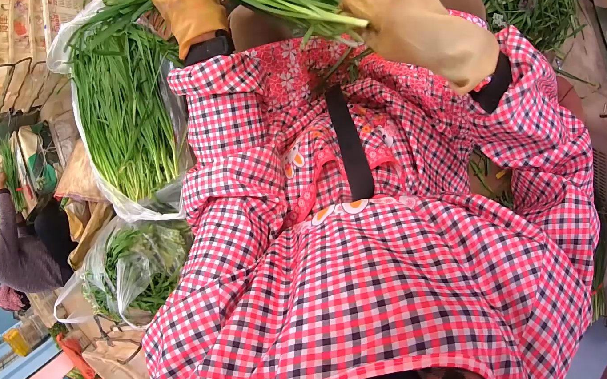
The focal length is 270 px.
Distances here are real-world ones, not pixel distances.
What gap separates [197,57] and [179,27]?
4.1cm

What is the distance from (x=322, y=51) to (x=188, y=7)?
0.289 meters

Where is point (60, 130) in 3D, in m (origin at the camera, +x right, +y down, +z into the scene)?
(-1.234, -0.283, 0.959)

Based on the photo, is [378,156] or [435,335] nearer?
[435,335]

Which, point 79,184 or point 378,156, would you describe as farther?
point 79,184

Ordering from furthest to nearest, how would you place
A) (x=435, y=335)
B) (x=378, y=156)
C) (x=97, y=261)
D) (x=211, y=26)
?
1. (x=97, y=261)
2. (x=378, y=156)
3. (x=211, y=26)
4. (x=435, y=335)

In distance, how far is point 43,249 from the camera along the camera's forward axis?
951 mm

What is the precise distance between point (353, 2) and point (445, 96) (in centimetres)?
23.1

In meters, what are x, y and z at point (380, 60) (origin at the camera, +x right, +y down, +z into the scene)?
(0.137, -0.213, 0.413)

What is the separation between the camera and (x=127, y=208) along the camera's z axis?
1.883ft

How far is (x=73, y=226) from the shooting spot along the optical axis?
0.908 m

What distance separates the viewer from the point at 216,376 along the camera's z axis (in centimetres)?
14.9

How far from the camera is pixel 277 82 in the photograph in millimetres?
391

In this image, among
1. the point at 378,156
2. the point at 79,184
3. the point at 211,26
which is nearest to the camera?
the point at 211,26

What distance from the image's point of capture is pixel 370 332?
140mm

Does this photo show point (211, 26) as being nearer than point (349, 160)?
Yes

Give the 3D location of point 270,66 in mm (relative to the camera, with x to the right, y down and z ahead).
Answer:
(-45, -184, 378)

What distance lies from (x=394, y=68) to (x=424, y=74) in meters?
0.052

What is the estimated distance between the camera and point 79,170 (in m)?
0.829

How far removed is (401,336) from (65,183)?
1391mm

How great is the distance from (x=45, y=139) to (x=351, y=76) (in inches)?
56.60

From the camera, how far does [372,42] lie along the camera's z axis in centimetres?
22.1

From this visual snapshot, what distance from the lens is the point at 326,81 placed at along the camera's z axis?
487 mm
